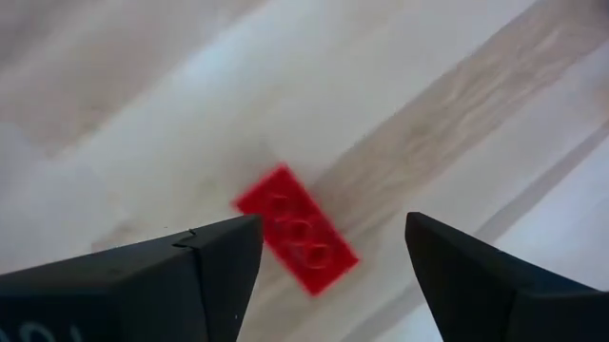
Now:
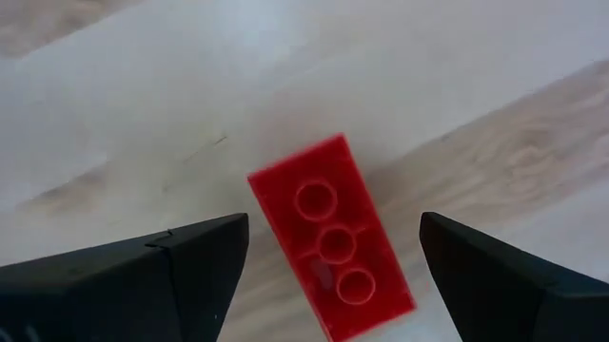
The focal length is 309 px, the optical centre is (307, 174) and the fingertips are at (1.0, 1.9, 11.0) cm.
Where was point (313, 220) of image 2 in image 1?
[281, 221]
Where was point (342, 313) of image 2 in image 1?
[313, 276]
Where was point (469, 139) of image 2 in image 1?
[375, 142]
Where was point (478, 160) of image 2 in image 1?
[384, 153]
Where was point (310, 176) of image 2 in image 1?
[272, 194]
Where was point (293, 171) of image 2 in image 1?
[261, 193]
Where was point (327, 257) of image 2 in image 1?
[295, 242]
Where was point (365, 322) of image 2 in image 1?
[329, 278]
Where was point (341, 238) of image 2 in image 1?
[302, 228]
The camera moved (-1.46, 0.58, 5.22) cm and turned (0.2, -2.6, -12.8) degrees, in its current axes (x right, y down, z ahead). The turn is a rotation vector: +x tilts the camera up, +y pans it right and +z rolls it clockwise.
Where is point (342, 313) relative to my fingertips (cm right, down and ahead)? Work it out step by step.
In image 1: (313, 276)
Lens distortion: small
With the camera's turn undone = (313, 276) rotated by (-0.2, 2.6, 12.8) degrees = (304, 278)
Disparity in x = 304 - 342 = -38 px
Pixels from centre = 304 - 307 = -3 px
Depth = (focal length * move right - pixels from centre * move ahead) / disparity = (309 * (-1.46) - (-3) * 5.22) / (-38) = (-451.14 - (-15.66)) / (-38) = -435.48 / (-38) = 11.5 cm
Right of the camera = (x - centre x) * depth / focal length = (342 - 307) * 11.5 / 309 = 1.3 cm
Down from the camera = (y - centre y) * depth / focal length = (313 - 174) * 11.5 / 309 = 5.2 cm
Offset = (right, down, depth) - fingertips = (1.3, 5.2, 11.5) - (1.0, 1.9, 11.0) = (0.3, 3.3, 0.5) cm
Between the fingers? no
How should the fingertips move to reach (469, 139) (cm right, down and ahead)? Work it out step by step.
In image 1: (375, 142)
Lens distortion: small
With the camera's turn undone = (375, 142) rotated by (-0.2, 2.6, 12.8) degrees = (395, 160)
Disparity in x = 395 - 469 = -74 px
Pixels from centre = 395 - 307 = 88 px
Depth = (focal length * move right - pixels from centre * move ahead) / disparity = (309 * (-1.46) - 88 * 5.22) / (-74) = (-451.14 - 459.36) / (-74) = -910.5 / (-74) = 12.3 cm
Right of the camera = (x - centre x) * depth / focal length = (469 - 307) * 12.3 / 309 = 6.4 cm
Down from the camera = (y - centre y) * depth / focal length = (139 - 174) * 12.3 / 309 = -1.4 cm
Offset = (right, down, depth) - fingertips = (6.4, -1.4, 12.3) - (1.0, 1.9, 11.0) = (5.4, -3.3, 1.3) cm
Between the fingers? no
